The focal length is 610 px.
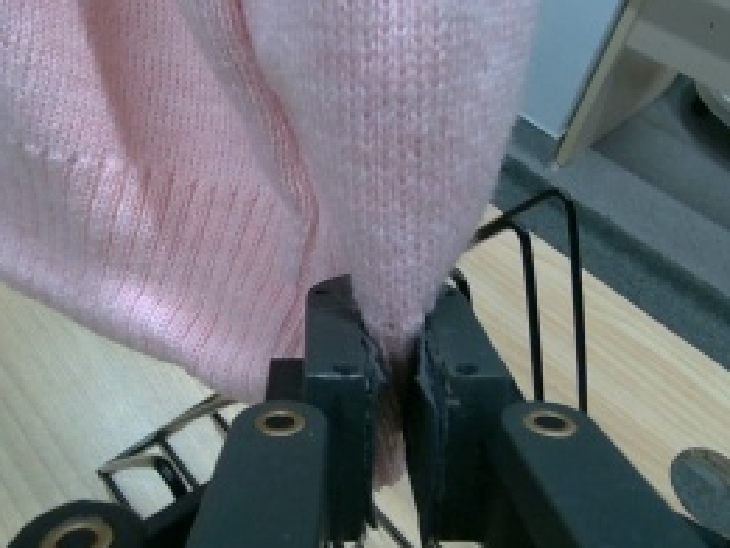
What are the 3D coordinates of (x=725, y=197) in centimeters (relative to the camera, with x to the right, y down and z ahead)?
(85.4, -18.2, 149.3)

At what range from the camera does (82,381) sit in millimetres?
328

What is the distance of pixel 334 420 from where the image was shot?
78mm

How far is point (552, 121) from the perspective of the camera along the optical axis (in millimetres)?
1443

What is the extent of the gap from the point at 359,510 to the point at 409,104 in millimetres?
53

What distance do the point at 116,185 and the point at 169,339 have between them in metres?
0.042

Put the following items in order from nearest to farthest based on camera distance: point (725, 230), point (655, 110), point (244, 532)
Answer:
point (244, 532), point (725, 230), point (655, 110)

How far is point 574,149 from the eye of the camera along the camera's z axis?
148.4 cm

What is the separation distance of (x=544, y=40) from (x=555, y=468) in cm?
145.3

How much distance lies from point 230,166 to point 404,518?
23.6 centimetres

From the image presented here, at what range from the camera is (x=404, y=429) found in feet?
0.311

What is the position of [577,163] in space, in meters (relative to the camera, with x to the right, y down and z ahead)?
(0.513, -0.268, 1.514)

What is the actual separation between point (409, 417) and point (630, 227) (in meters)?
1.422

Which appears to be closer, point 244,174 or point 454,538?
point 454,538

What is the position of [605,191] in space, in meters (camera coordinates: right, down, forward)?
(0.559, -0.192, 1.457)

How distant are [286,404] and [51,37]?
0.099 m

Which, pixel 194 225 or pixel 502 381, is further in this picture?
pixel 194 225

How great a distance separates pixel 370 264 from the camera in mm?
87

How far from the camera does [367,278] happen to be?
8.9 cm

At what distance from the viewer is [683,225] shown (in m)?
1.409

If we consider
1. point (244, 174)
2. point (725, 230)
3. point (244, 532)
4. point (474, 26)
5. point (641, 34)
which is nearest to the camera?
point (244, 532)

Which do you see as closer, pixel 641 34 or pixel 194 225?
pixel 194 225

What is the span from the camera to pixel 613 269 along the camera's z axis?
4.236 feet
